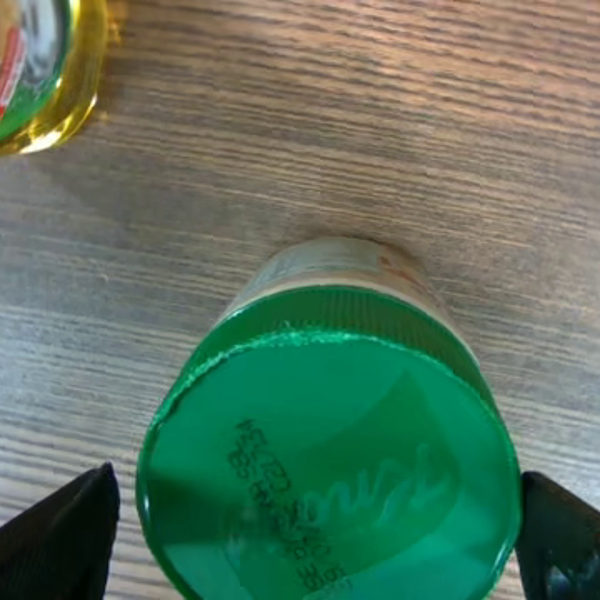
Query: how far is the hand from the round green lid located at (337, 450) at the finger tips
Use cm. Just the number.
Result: 1.8
